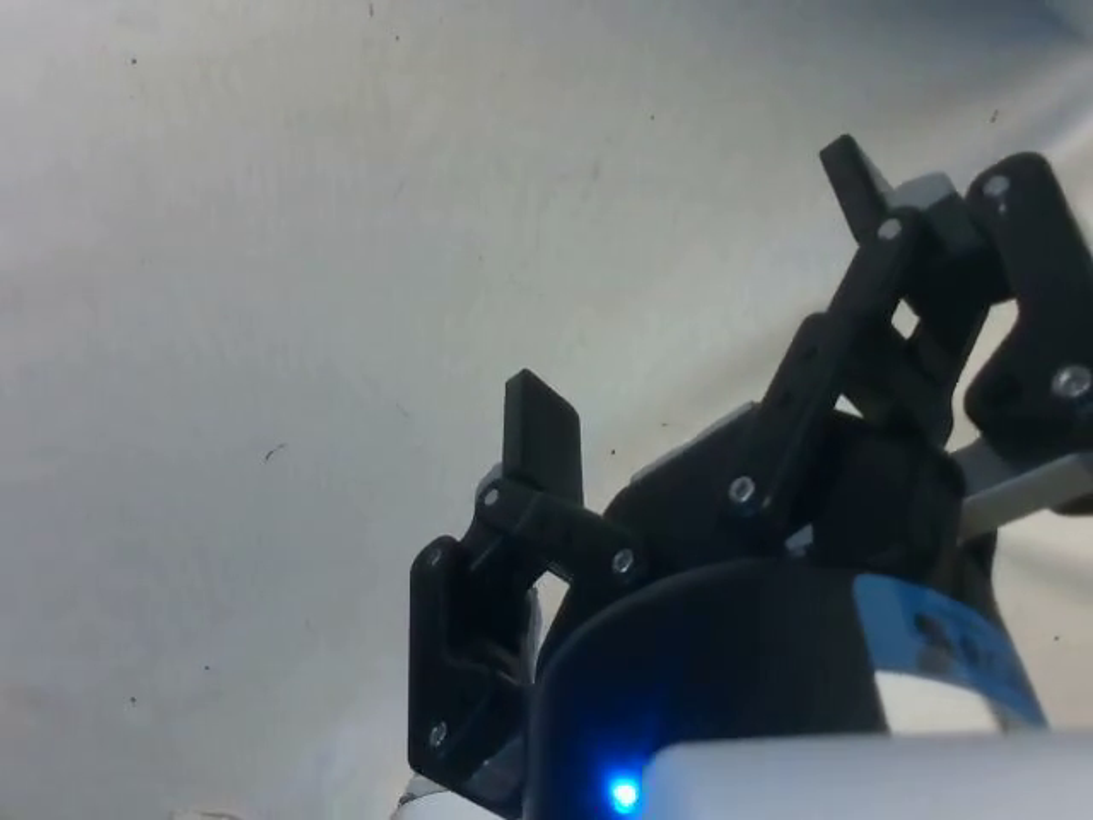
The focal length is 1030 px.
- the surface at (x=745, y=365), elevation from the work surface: 0.0cm
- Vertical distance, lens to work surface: 52.9cm
